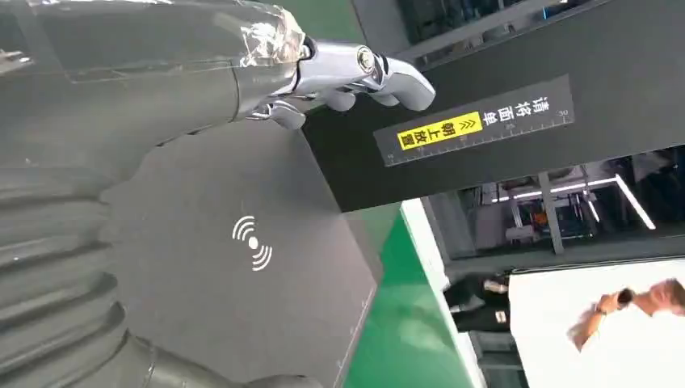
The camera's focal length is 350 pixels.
The camera's distance to the surface at (610, 292) comes out to 2.34 m.
Along the camera's viewing axis, the surface at (297, 372) is 0.35 m out.
The surface at (297, 372) lies at a distance from the surface at (610, 292) of about 2.75 m.
